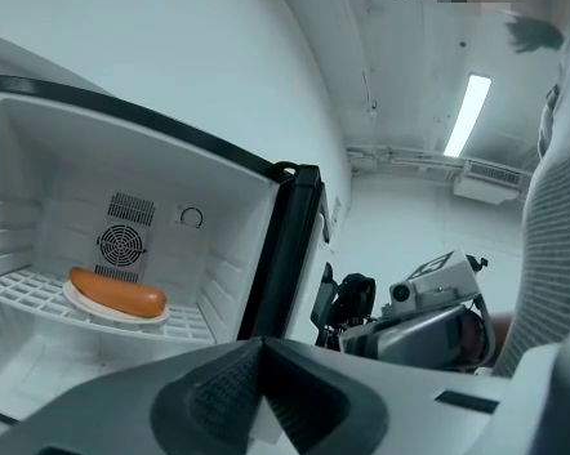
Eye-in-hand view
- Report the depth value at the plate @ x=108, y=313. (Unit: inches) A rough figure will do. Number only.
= 7
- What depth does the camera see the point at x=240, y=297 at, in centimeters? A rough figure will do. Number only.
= 23
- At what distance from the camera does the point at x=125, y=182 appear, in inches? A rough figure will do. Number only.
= 12
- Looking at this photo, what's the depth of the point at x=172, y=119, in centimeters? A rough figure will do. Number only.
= 17
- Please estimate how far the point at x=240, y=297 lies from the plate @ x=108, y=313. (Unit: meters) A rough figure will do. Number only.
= 0.19
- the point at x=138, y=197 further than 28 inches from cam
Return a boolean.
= false
